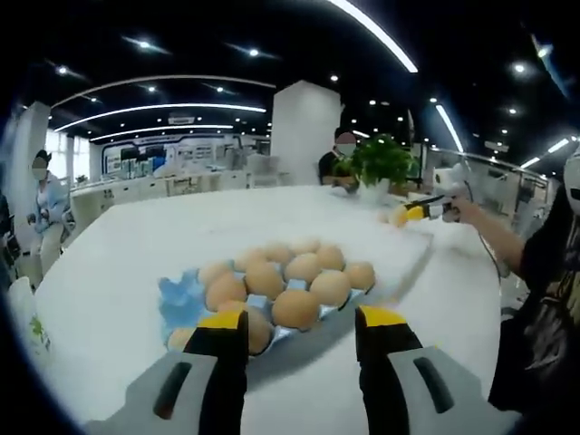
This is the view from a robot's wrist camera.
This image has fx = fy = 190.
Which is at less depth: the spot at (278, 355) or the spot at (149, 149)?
spot at (278, 355)
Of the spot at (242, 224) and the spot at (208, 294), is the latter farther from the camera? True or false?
False.
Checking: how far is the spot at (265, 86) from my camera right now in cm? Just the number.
337.2
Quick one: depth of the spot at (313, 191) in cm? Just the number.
111.6
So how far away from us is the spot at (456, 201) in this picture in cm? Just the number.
33.9
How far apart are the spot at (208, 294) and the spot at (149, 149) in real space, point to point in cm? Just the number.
580.9
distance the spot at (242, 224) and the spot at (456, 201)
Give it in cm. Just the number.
55.3
